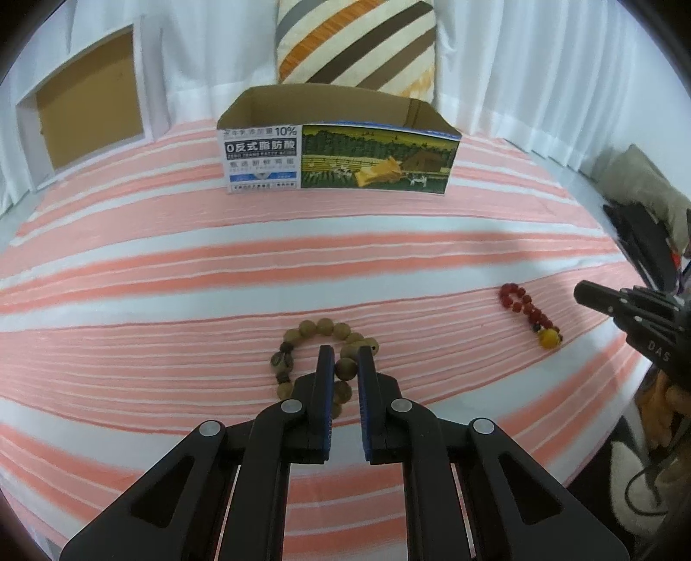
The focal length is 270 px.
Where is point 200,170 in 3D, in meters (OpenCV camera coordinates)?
(-0.201, -0.162, 0.313)

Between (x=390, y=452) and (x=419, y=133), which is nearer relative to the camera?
(x=390, y=452)

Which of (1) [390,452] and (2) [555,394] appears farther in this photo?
(2) [555,394]

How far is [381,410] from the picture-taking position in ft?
0.25

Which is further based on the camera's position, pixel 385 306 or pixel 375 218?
pixel 375 218

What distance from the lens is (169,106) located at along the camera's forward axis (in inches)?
17.08

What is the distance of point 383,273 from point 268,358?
11.3 cm

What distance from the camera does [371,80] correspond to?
0.45 metres

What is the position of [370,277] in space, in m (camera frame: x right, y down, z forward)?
(0.022, -0.006, 0.212)

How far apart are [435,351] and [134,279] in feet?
0.84

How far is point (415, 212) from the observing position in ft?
0.92

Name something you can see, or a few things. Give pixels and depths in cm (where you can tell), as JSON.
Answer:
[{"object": "pink striped cloth", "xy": [302, 268], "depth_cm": 21.2}, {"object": "brown wooden bead bracelet", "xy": [318, 329]}, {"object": "red bracelet", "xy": [525, 309]}, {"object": "open printed cardboard box", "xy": [341, 158], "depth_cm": 26.5}]

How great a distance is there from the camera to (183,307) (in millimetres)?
174

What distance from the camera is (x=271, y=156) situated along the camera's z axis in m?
0.25

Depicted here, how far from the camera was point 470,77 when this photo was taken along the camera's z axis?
483 millimetres

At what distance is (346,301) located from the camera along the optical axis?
194 millimetres

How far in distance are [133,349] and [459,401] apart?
229 mm

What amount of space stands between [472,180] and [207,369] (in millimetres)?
439
